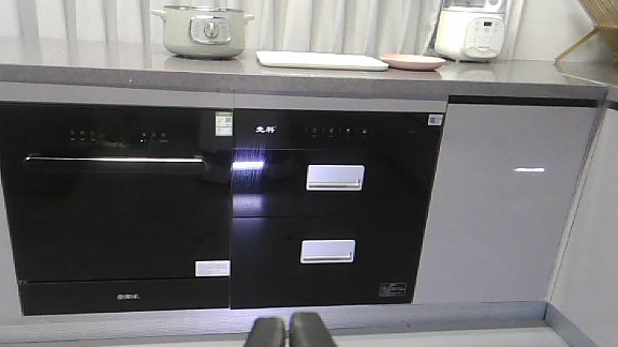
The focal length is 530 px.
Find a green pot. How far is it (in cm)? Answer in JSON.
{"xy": [203, 30], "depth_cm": 149.0}
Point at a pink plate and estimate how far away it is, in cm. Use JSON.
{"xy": [412, 61], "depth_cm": 155.7}
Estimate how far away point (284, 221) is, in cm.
154.2
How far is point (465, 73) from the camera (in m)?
1.592
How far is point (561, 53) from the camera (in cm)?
209.7
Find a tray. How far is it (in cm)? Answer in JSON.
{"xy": [323, 61], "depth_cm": 163.0}
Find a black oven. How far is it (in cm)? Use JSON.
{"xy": [114, 207], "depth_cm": 143.6}
